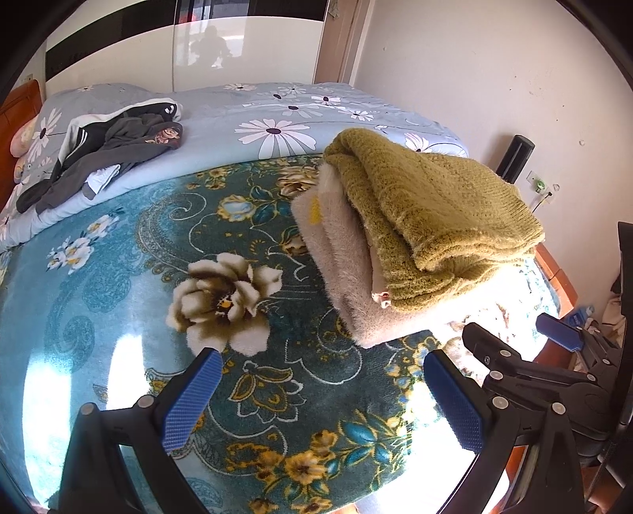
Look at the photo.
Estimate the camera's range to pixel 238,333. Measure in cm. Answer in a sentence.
Pixel 238,333 sits 27.7 cm from the camera.
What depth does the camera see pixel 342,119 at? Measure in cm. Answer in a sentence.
From where the picture was taken, pixel 342,119 is about 64.4 cm away.
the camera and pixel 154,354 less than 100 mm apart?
No.
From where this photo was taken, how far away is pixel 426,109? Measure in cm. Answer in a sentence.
Pixel 426,109 has a depth from the camera of 173.0 cm.
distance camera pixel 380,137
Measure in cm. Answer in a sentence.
Pixel 380,137 has a depth from the camera of 21.9 cm.
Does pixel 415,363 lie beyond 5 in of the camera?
Yes.
